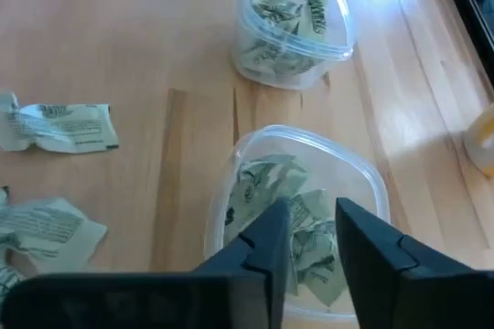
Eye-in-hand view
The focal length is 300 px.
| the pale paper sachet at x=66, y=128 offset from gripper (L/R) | left by 13 cm |
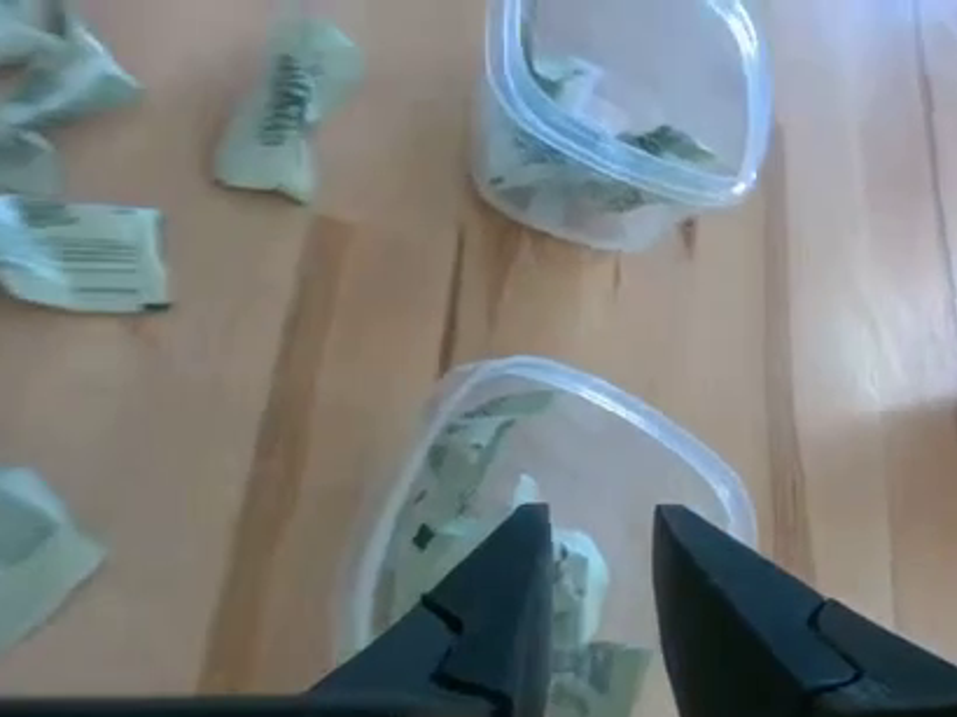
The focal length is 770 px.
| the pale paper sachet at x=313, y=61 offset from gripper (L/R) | left by 8 cm |
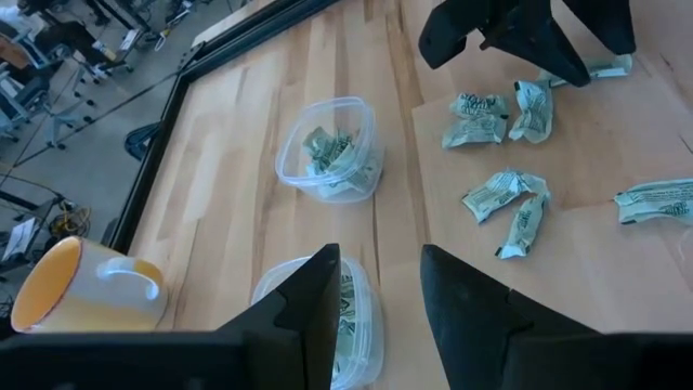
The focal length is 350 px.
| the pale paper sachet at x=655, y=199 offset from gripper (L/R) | right by 16 cm |
